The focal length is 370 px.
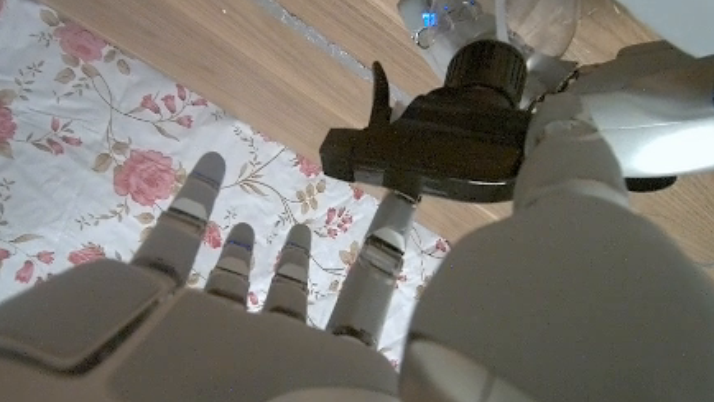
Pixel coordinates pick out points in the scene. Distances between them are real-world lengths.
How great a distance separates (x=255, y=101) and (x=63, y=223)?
30.4 cm

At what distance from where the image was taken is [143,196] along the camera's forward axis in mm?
509

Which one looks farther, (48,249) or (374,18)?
(48,249)

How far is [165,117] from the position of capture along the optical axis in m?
0.535

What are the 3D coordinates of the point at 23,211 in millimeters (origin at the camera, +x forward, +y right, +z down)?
(436, -438, 13)

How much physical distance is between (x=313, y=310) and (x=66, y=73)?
49.2 centimetres

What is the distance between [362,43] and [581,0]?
0.554ft

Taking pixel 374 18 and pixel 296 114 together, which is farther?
pixel 296 114

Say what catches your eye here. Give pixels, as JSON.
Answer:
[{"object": "black pump cap", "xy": [446, 135]}]

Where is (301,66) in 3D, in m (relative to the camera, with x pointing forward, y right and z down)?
(0.417, -0.064, -0.137)

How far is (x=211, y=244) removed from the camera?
1.805 feet

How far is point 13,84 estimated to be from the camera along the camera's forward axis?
0.452 metres

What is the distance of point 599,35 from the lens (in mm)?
284

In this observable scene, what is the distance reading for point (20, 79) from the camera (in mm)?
456

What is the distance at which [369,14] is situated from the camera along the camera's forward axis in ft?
1.063

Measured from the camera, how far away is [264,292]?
58.2 cm

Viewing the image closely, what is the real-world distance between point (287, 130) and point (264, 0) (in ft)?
0.763

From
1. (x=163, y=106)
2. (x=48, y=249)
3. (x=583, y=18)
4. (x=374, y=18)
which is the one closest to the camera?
(x=583, y=18)
